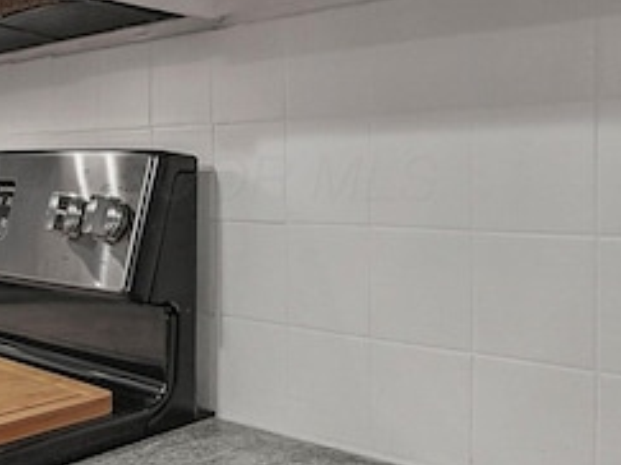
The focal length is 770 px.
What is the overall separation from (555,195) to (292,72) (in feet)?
1.10

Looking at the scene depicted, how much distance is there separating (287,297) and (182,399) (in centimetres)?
19

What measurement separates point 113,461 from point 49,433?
0.07 metres

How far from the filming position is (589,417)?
27.5 inches

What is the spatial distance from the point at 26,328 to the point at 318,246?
0.53 meters

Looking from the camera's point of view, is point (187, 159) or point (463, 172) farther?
point (187, 159)

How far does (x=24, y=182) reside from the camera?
1.04m

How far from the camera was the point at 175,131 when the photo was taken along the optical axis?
100 cm

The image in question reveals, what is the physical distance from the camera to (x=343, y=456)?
2.79ft

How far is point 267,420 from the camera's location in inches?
36.8

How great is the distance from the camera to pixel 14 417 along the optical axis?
0.79 meters

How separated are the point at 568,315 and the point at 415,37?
1.01 feet

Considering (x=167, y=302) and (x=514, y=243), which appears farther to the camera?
(x=167, y=302)

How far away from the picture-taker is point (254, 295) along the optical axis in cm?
94

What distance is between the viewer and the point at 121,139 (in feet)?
3.50

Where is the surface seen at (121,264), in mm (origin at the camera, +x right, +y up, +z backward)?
(-221, -35, -891)

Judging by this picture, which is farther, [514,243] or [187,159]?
[187,159]

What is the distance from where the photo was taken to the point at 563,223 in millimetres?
700

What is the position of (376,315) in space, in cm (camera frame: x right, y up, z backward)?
(7, -9, -83)

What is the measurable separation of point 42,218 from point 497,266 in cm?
59

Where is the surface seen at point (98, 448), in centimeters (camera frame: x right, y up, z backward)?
(-23, -23, -83)
